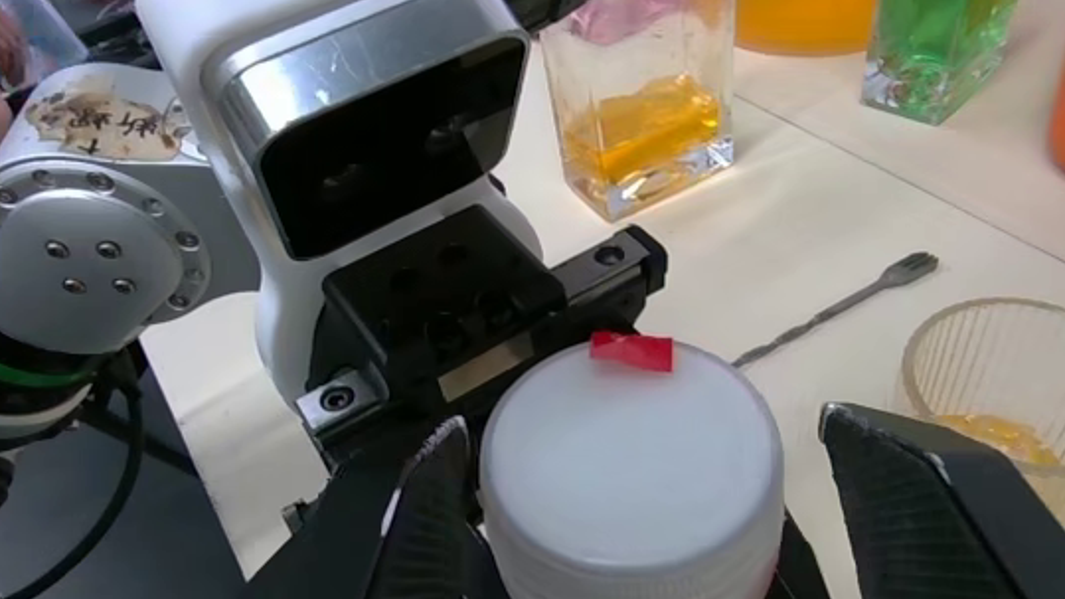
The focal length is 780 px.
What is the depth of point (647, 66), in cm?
40.1
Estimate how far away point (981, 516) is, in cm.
6.8
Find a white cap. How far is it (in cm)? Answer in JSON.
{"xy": [631, 483], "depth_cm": 9.9}
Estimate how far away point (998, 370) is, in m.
0.258
